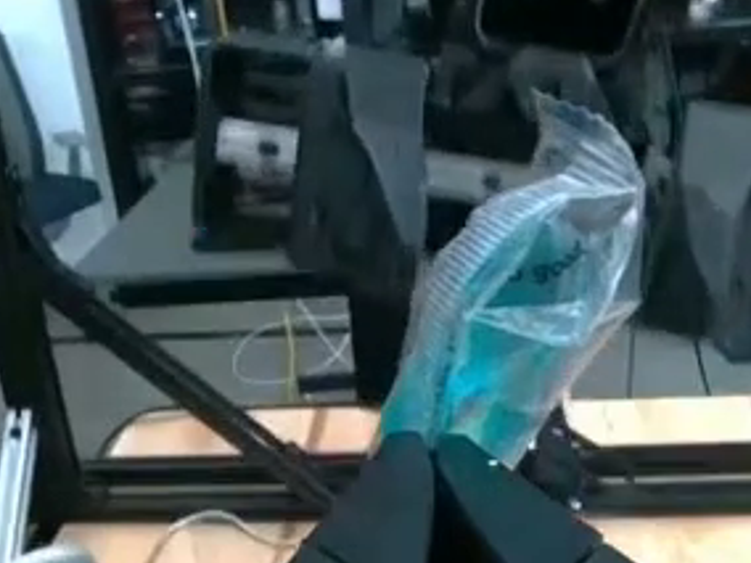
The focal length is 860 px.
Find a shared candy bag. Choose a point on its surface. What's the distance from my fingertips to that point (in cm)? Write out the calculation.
Where the fingertips would meet: at (438, 467), depth ≈ 10.9 cm
Shared candy bag: at (530, 323), depth ≈ 12.7 cm
Ahead = object depth - fingertip depth = 12.7 - 10.9 = 1.8 cm
Right of the fingertips ≈ 1.5 cm
Down from the fingertips ≈ -1.8 cm
Straight-line distance = sqrt(ahead^2 + right^2 + down^2) = sqrt(1.8^2 + 1.5^2 + (-1.8)^2) = 3.0 cm
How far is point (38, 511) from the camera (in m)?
0.691
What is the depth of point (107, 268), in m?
1.124
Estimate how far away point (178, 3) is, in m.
3.373
